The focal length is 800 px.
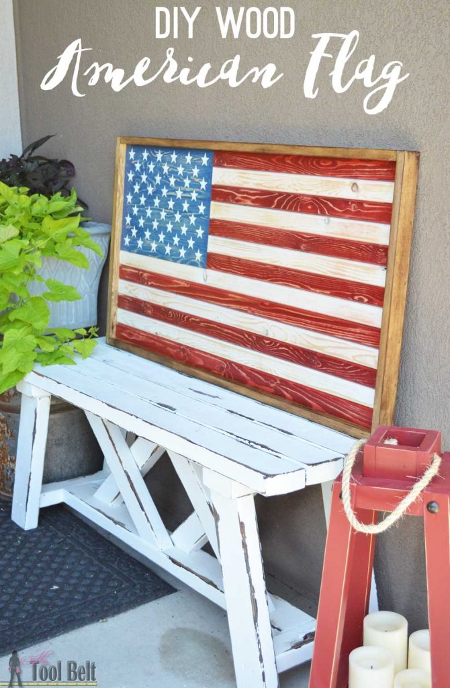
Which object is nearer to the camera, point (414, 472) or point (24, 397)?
point (414, 472)

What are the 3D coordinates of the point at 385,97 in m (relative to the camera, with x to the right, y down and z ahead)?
(0.40, -0.62, 2.00)

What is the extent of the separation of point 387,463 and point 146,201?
4.85 ft

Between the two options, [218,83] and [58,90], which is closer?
[218,83]

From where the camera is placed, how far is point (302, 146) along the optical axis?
212 cm

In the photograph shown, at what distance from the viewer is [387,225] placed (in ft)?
6.35

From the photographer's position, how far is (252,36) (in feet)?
7.75

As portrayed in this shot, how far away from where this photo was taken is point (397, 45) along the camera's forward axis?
1.95m

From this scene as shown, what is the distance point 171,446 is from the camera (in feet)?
6.72

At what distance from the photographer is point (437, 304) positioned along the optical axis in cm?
194

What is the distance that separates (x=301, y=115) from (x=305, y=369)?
0.71m

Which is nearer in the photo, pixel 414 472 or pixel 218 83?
pixel 414 472

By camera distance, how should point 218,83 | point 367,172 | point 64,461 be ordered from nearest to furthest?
point 367,172 < point 218,83 < point 64,461

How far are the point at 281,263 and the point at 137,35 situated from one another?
1.15 metres

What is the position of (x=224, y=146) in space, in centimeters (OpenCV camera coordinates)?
(0, -59, 239)

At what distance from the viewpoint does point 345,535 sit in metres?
1.68

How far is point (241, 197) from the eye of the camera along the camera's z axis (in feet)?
7.75

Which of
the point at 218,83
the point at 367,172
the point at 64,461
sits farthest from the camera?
the point at 64,461

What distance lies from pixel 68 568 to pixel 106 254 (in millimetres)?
1229

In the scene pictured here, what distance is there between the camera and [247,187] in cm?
234

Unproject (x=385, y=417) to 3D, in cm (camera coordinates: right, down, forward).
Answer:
(40, 18, 198)

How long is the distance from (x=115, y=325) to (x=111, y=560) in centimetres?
85

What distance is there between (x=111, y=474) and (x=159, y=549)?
394mm
